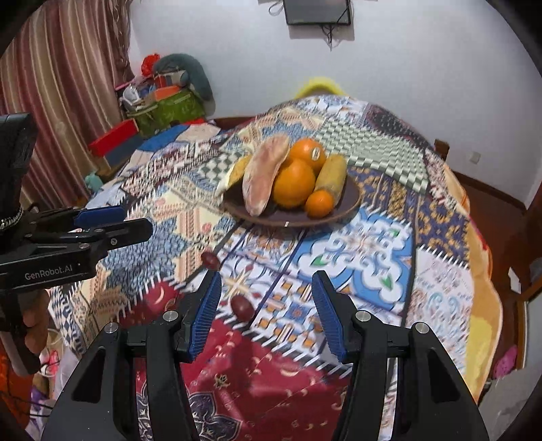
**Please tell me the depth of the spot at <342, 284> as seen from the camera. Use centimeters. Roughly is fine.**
The camera is 18 centimeters from the spot at <342, 284>.

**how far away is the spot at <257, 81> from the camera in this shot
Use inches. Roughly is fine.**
Depth: 50 inches.

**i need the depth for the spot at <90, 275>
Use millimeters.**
Close to 86 millimeters.

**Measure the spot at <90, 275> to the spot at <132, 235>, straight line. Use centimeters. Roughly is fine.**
~5 centimeters

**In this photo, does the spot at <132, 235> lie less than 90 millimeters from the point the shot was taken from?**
no

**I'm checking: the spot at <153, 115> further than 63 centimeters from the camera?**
yes

